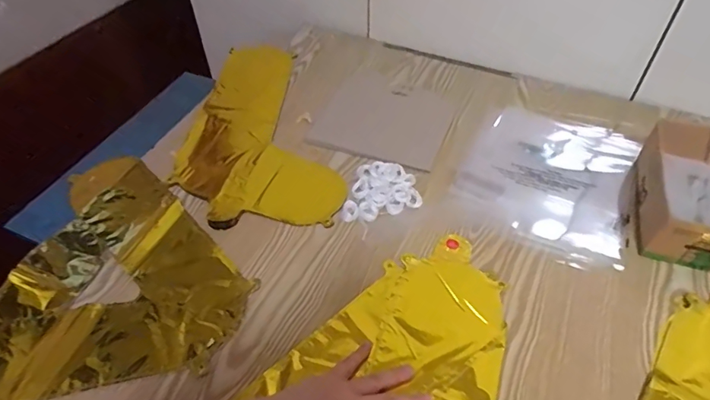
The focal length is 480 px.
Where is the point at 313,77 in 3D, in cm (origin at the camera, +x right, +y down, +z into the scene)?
(-7.4, -21.4, 83.8)

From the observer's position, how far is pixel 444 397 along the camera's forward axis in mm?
458

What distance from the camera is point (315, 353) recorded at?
19.33 inches

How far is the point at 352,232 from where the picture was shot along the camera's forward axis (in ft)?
1.971

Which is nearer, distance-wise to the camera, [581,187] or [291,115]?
[581,187]

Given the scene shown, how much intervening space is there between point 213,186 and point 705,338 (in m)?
0.603

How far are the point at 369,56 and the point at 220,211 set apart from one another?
0.433 meters

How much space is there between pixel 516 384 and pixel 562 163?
1.160 feet

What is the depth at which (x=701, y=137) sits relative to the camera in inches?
24.79

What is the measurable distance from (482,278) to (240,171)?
0.358 m

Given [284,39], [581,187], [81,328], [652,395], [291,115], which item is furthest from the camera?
[284,39]

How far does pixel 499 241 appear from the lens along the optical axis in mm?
591

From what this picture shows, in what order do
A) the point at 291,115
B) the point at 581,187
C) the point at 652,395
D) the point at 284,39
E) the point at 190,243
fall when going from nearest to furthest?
the point at 652,395 → the point at 190,243 → the point at 581,187 → the point at 291,115 → the point at 284,39

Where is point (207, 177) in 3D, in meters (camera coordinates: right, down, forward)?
(-0.211, -0.032, 0.671)

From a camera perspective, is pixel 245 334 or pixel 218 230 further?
pixel 218 230

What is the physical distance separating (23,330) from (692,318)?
2.397 feet

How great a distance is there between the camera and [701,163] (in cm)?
64.1

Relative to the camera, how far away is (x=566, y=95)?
83.3 centimetres

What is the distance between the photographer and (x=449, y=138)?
28.56 inches

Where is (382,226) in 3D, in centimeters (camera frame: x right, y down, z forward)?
(3.5, 3.5, 60.5)

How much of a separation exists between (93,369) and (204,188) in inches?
10.42

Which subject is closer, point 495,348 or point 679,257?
point 495,348

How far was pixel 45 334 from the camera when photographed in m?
0.509
